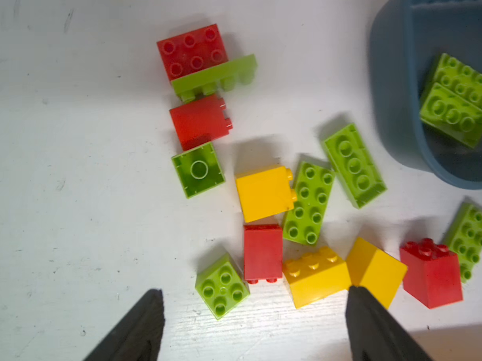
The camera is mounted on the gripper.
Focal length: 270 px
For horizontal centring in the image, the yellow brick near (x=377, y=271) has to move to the left.
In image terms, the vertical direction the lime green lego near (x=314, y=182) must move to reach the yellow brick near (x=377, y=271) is down.
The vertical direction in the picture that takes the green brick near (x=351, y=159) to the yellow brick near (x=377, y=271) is down.
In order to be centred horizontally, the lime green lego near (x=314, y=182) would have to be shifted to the left.
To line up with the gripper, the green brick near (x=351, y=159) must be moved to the left in this image.
